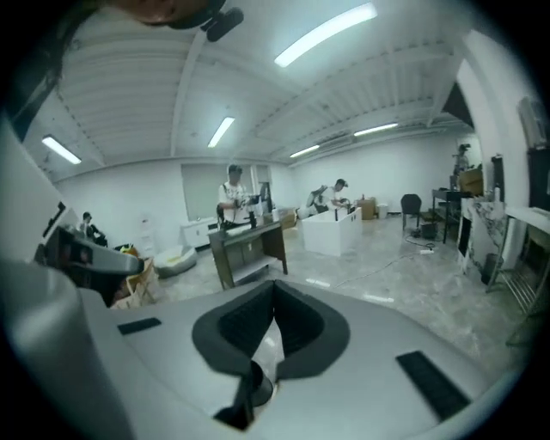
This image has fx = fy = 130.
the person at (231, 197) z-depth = 5.7 feet.
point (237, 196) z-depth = 5.8 feet.
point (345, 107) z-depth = 6.9 feet.
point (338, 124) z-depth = 9.2 feet.
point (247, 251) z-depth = 5.7 feet.
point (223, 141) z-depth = 10.1 feet.
